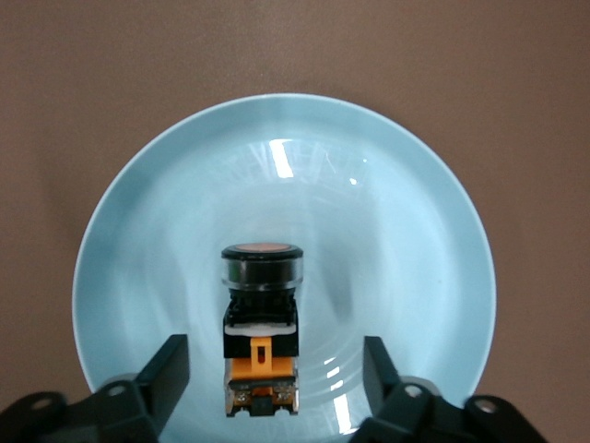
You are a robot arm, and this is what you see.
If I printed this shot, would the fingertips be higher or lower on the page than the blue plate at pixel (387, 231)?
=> The fingertips are lower in the shot.
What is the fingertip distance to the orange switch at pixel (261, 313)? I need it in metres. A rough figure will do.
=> The orange switch at pixel (261, 313) is 0.04 m away.
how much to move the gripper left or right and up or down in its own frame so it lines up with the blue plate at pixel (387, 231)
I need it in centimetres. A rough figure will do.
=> In the gripper's frame, pointing the fingers straight at the blue plate at pixel (387, 231) calls for a shift of 5 cm right and 6 cm up.
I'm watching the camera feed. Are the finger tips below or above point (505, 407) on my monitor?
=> The finger tips appear above point (505, 407) in the image.
